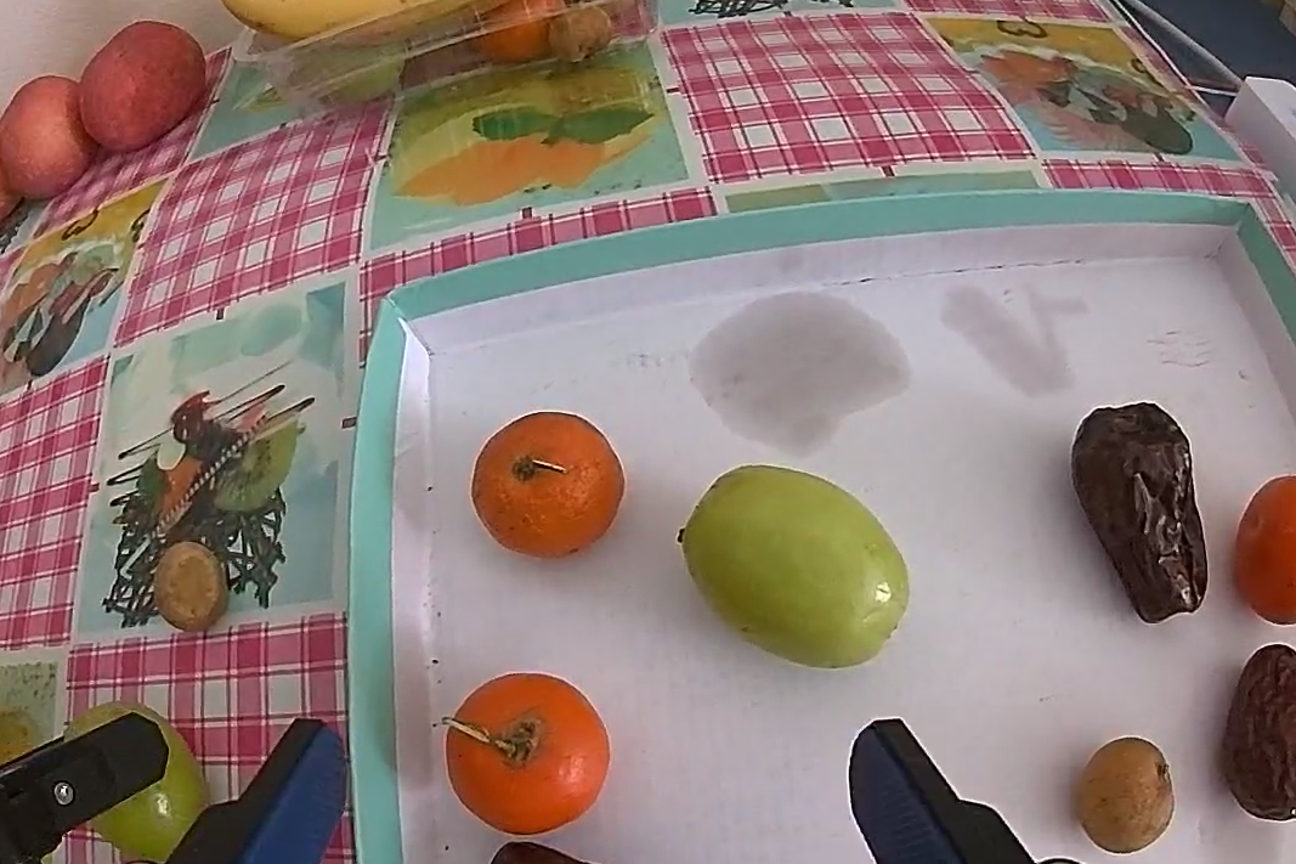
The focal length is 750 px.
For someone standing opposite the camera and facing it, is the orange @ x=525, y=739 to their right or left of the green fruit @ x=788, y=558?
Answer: Right
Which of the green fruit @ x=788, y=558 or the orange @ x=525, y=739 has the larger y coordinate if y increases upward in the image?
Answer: The green fruit
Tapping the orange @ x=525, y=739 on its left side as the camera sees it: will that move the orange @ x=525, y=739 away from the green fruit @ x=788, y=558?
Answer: No
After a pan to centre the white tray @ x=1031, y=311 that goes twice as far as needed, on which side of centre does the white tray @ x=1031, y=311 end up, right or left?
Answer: Left
